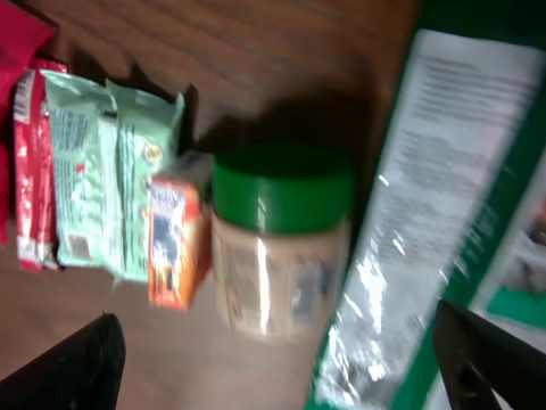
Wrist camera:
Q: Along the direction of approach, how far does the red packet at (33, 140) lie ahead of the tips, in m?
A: 0.15 metres.
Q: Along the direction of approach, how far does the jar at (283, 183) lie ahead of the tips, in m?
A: 0.06 metres.
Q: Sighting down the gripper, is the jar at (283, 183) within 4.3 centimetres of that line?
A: Yes.
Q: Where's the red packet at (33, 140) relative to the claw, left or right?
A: It's left for the red packet at (33, 140).
